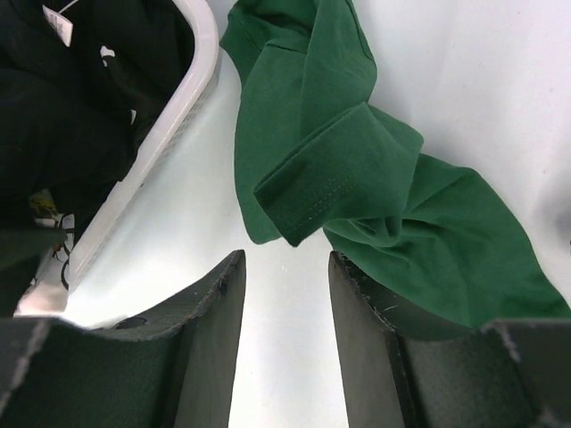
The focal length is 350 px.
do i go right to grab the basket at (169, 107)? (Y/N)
N

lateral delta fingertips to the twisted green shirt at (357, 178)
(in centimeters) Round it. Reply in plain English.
Centering the tool tip on the twisted green shirt at (357, 178) calls for a sideways translation of 3cm right.

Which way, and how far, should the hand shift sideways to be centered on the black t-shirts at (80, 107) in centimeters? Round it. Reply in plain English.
In the left-right direction, the black t-shirts at (80, 107) is displaced from the claw by 12cm left.

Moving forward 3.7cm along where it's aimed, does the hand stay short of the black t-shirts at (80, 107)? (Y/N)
Y

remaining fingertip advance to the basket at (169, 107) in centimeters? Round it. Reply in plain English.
Along the gripper's pointing direction, the basket at (169, 107) lies ahead of the fingertips by 11cm.

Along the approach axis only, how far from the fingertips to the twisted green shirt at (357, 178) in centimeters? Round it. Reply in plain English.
The axial distance from the jaws to the twisted green shirt at (357, 178) is 2cm.

